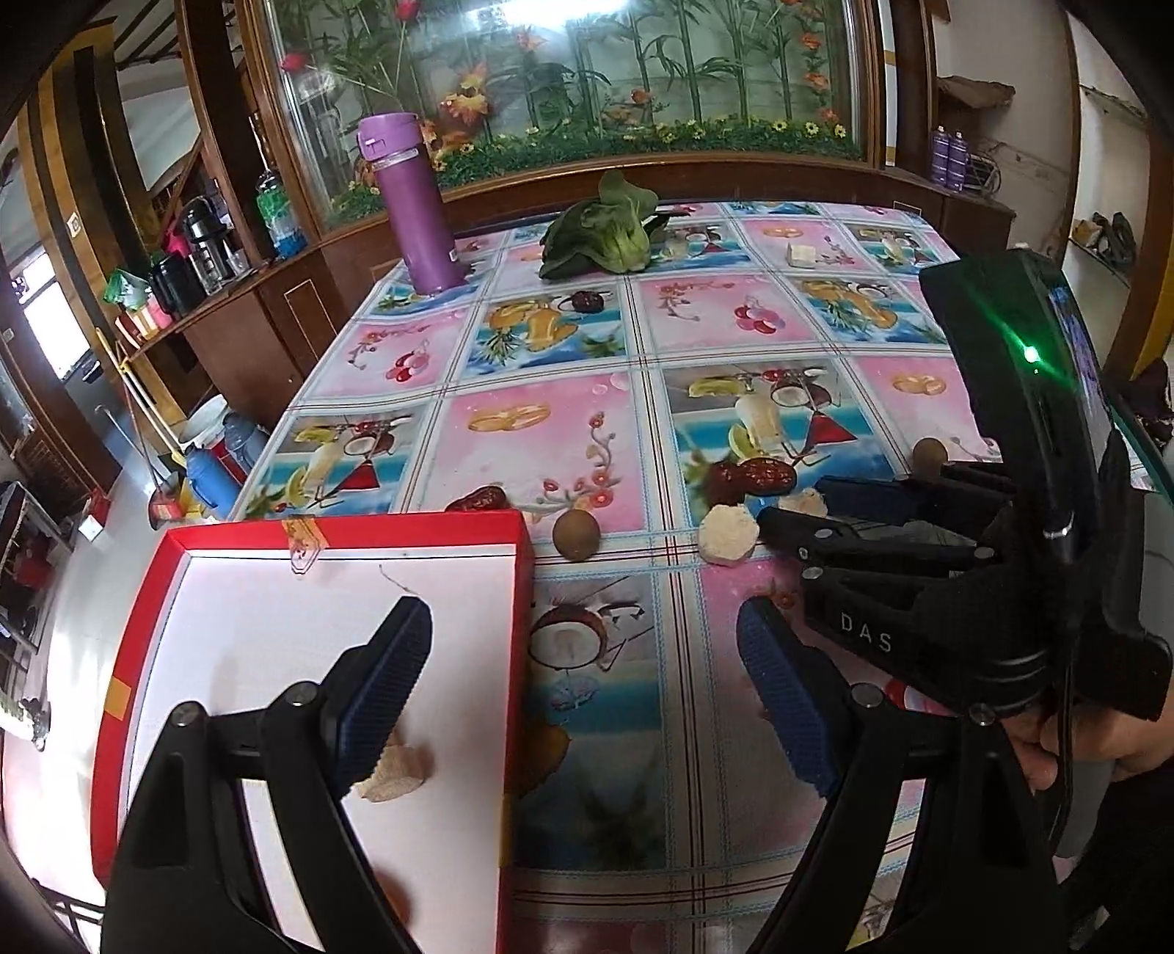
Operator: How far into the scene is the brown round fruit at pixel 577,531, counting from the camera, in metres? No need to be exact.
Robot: It's roughly 0.20 m from the lens.
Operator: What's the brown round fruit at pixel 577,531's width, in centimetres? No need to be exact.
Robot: That'd be about 2 cm.
